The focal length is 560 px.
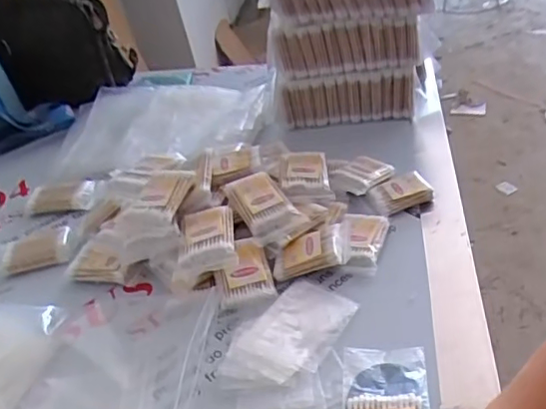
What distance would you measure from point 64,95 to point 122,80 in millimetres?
107

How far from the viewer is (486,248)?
3.989ft

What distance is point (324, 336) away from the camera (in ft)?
1.730

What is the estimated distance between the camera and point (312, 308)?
1.822 ft

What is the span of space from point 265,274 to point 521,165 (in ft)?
3.705

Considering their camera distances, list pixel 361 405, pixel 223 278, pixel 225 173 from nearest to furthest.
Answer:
pixel 361 405 < pixel 223 278 < pixel 225 173

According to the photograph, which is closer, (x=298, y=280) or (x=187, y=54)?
(x=298, y=280)

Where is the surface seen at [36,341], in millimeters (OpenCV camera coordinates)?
(-217, 129, 562)

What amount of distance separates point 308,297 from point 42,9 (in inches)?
27.84

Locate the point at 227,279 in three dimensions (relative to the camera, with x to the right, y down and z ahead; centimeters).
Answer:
(-4.5, 7.7, 58.2)

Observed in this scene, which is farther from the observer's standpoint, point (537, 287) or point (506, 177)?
point (506, 177)

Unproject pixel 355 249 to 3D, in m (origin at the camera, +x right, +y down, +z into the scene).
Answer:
(0.090, 0.049, 0.603)

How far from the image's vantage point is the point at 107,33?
0.988 meters

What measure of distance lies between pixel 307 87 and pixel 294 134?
7.3 centimetres

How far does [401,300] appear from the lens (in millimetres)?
553

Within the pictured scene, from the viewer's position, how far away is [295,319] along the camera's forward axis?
549 millimetres

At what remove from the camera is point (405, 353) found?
43.6 centimetres

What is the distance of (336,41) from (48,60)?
1.553 ft

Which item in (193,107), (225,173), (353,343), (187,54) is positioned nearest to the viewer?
(353,343)

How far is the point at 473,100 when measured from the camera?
1776 mm

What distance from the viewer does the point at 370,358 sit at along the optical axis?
440 mm

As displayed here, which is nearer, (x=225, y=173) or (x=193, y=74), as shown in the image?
(x=225, y=173)

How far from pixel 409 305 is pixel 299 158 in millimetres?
243
